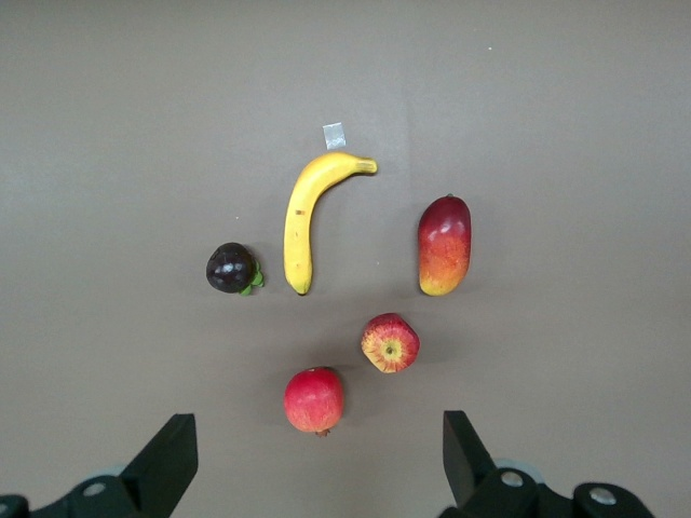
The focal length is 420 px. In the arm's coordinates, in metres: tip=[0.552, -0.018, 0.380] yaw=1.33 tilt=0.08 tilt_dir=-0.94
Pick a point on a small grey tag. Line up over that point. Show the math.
Small grey tag: at (336, 136)
Spot straight below the gripper: (356, 267)
Offset right in the picture ≈ -0.022 m
Offset up in the picture ≈ 0.166 m
Picture right, in the arm's axes = (cos(yaw), sin(yaw)) = (cos(1.33), sin(1.33)) = (0.238, 0.971)
Picture up, in the arm's axes = (-sin(yaw), cos(yaw)) = (-0.971, 0.238)
Move = offset right · picture right + offset up · picture up = -0.022 · (0.238, 0.971) + 0.166 · (-0.971, 0.238) = (-0.166, 0.018) m
Goal = tip + move = (0.552, -0.018) + (-0.166, 0.018) = (0.386, 0.000) m
Length of the move = √((-0.166)² + 0.018²) = 0.167 m
Lined up before the move (within 0.02 m)? 0.167 ≥ 0.02, so no
